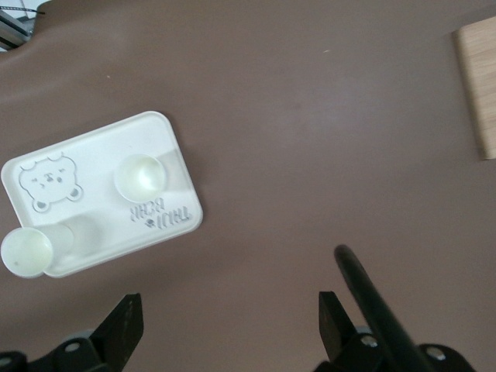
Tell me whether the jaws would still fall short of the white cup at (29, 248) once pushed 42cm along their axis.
no
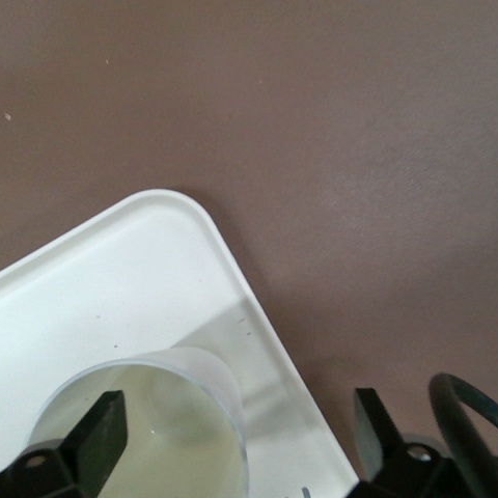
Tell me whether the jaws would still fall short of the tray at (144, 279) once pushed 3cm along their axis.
yes
